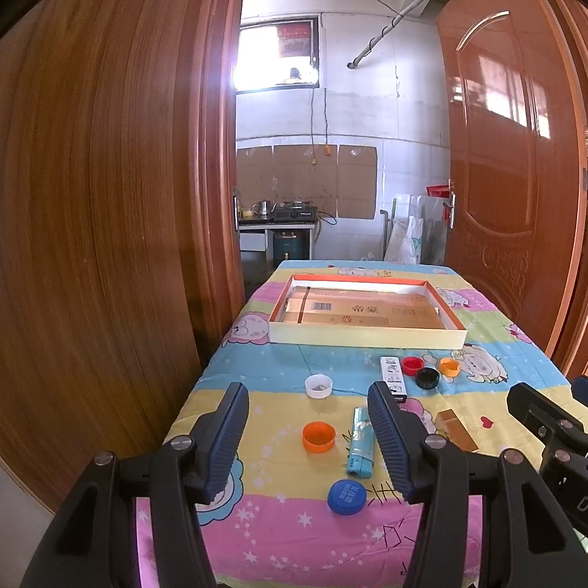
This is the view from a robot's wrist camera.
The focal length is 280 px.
Q1. If both were identical tools, which would look smaller to this wrist camera, the white cap at (x=318, y=386) or the blue cap at (x=347, y=496)?
A: the white cap
B: the blue cap
A1. A

Q2. If the image were flipped top to bottom before planning, on which side, right or left, would the gold box at (x=457, y=430) appear?
A: right
B: left
A2. A

